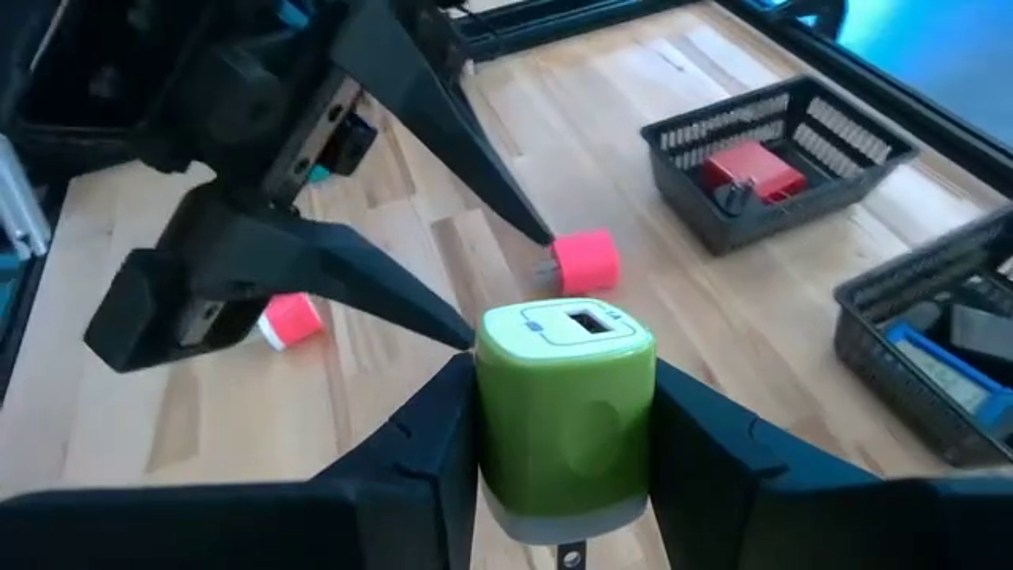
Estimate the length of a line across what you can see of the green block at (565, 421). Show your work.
Real size ≈ 2.8 cm
Endpoints: (483, 421), (649, 421)
Apparent size = 649 - 483 = 166 px
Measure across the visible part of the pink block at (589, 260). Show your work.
Real size ≈ 4.2 cm
Endpoints: (557, 265), (619, 257)
Apparent size = √((619 - 557)² + (265 - 257)²) = 63 px
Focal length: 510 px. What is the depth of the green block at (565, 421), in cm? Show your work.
Depth = focal length · real size / apparent size = 510 · 2.8 / 166 = 8.6 cm
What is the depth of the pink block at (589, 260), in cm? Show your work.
Depth = focal length · real size / apparent size = 510 · 4.2 / 63 = 34.0 cm
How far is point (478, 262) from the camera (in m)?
0.391
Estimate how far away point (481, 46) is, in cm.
55.9
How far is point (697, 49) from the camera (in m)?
0.544
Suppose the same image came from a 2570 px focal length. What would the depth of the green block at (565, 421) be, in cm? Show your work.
Depth = focal length · real size / apparent size = 2570 · 2.8 / 166 = 43.3 cm
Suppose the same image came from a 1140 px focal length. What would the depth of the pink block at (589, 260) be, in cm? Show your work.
Depth = focal length · real size / apparent size = 1140 · 4.2 / 63 = 76.0 cm
